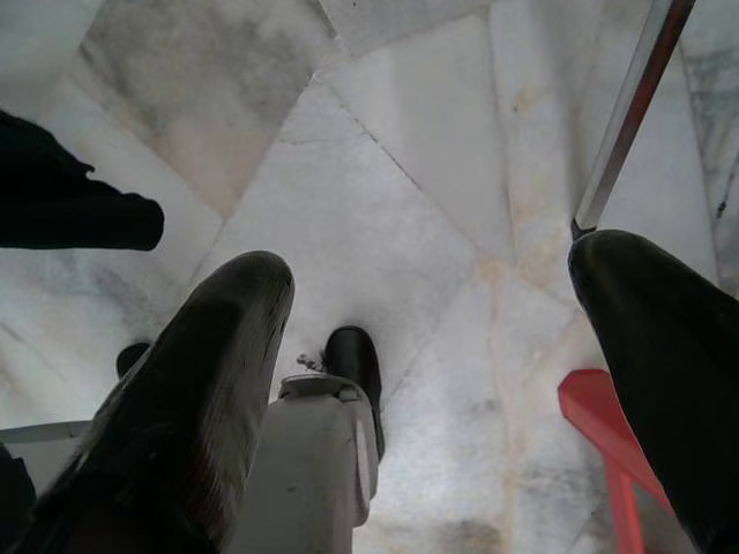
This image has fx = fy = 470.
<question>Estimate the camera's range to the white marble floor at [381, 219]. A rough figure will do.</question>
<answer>Looks like 63 cm.</answer>
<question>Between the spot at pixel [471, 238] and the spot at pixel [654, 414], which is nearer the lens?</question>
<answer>It looks like the spot at pixel [654, 414] is nearer.</answer>
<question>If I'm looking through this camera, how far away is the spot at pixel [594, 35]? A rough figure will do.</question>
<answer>Approximately 61 cm.</answer>
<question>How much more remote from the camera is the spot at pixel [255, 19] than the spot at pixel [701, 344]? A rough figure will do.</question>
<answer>The spot at pixel [255, 19] sits 56 cm further back.</answer>
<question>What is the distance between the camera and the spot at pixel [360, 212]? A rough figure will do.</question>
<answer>63 cm from the camera.</answer>
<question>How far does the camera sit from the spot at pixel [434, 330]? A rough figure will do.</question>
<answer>Roughly 63 cm from the viewpoint.</answer>
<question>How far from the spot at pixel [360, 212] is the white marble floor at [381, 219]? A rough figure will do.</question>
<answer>They're about 3 cm apart.</answer>
